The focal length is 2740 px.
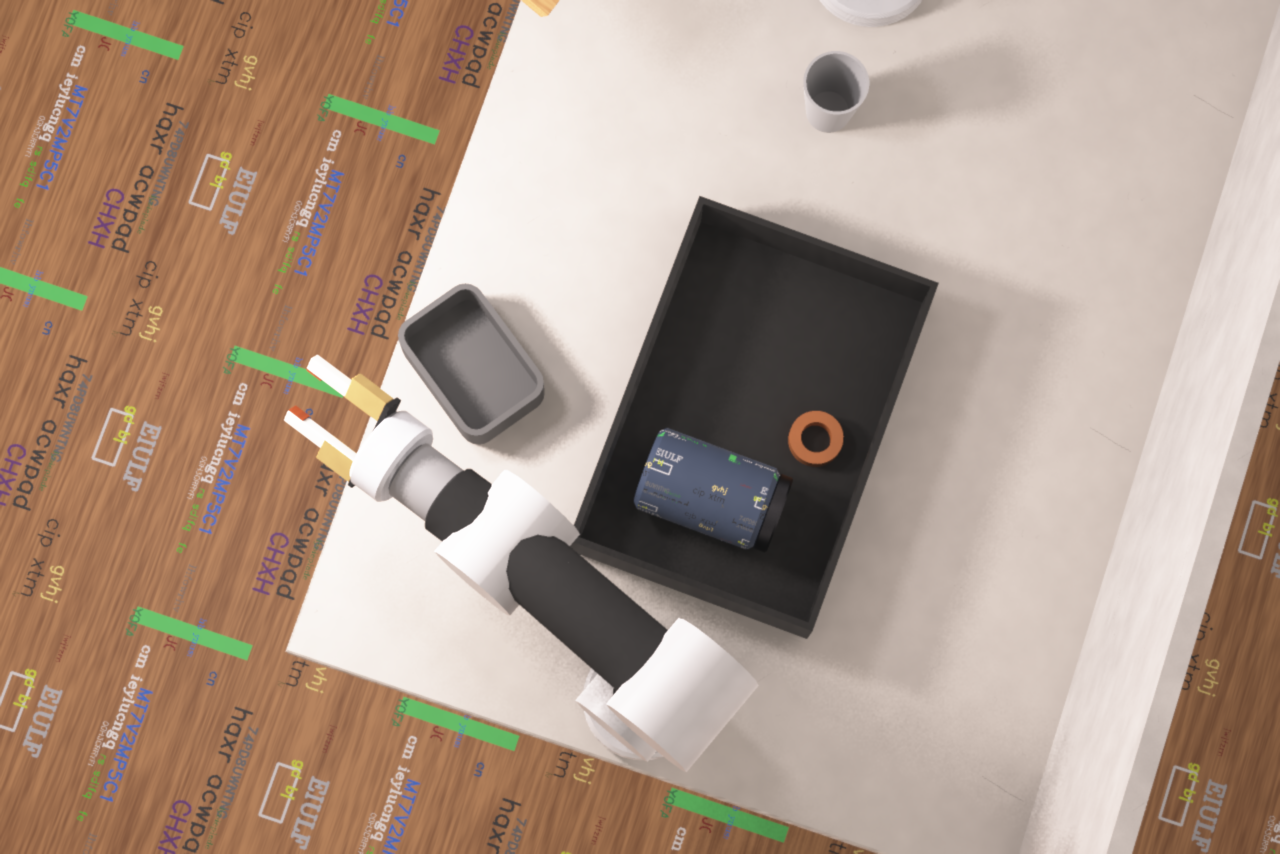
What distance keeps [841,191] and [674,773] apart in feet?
2.079

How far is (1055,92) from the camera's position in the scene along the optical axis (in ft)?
9.542

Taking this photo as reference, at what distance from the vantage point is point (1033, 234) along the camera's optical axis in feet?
9.449

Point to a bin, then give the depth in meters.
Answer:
(471, 363), 2.843 meters

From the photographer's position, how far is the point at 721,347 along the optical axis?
112.21 inches

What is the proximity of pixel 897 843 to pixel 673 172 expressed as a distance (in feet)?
2.407

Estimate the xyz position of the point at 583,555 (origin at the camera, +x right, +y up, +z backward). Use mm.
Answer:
(-58, -132, -2808)

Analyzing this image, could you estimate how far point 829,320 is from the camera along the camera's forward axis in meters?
2.857

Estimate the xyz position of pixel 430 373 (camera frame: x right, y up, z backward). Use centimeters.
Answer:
(-21.7, 5.5, -284.1)

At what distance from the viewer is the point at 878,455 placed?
2.835 meters

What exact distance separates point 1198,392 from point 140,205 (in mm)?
1653

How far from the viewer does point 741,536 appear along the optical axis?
2.747 metres

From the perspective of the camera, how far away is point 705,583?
2805mm

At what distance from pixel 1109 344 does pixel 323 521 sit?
3.949 feet

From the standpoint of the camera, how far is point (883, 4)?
2887mm

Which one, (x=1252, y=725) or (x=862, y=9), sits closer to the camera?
(x=862, y=9)

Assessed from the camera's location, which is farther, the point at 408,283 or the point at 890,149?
the point at 408,283
